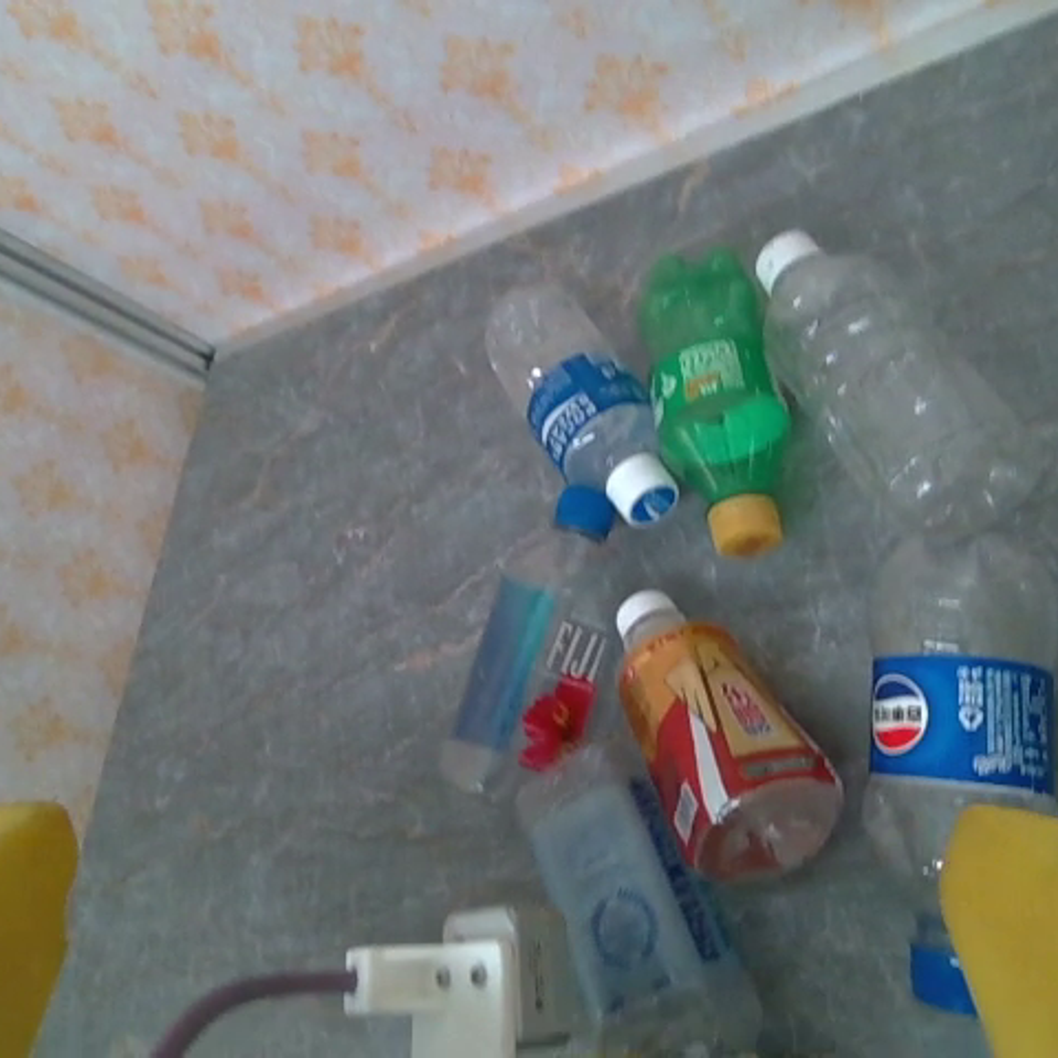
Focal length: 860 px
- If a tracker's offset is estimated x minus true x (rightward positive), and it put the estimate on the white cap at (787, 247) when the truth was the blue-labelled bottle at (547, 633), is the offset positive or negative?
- Positive.
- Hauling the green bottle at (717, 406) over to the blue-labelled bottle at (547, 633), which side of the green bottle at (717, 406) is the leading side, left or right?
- Left.
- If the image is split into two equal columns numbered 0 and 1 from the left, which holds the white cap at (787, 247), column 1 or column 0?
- Column 1.
